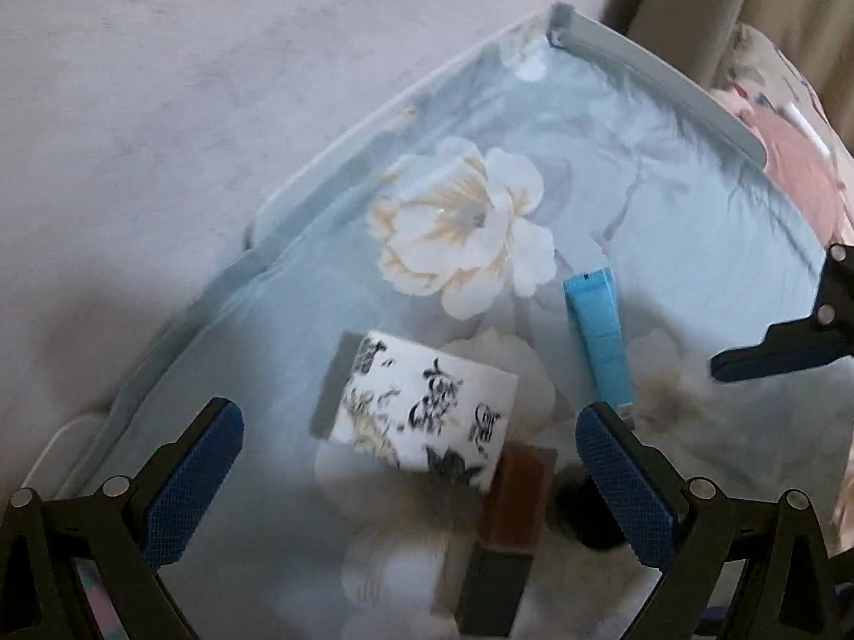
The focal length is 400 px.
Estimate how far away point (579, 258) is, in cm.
19.2
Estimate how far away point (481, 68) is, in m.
0.214
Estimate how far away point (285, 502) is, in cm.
14.6
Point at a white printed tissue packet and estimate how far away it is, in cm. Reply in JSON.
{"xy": [426, 409], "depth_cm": 15.1}
